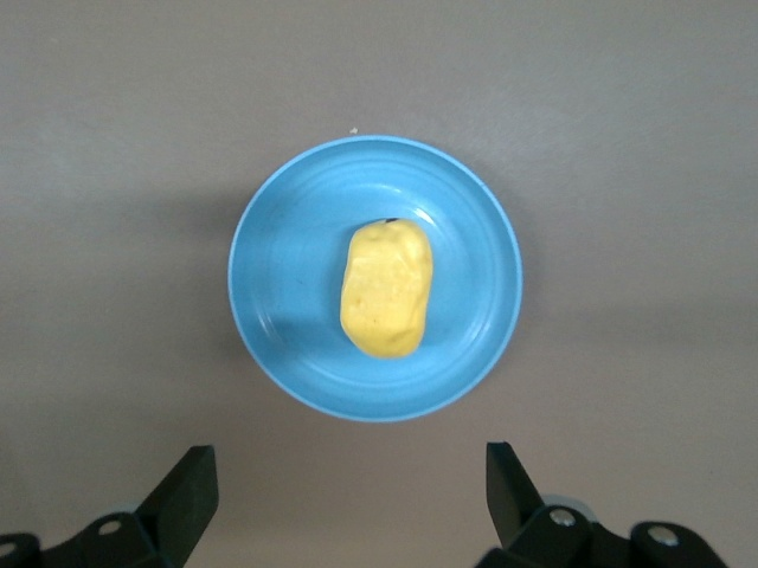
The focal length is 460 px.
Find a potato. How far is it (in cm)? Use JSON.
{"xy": [391, 265], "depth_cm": 28.3}
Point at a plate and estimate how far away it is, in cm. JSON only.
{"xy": [346, 184], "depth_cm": 31.6}
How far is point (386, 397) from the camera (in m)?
0.334
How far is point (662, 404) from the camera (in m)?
0.342
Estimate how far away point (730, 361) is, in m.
0.332
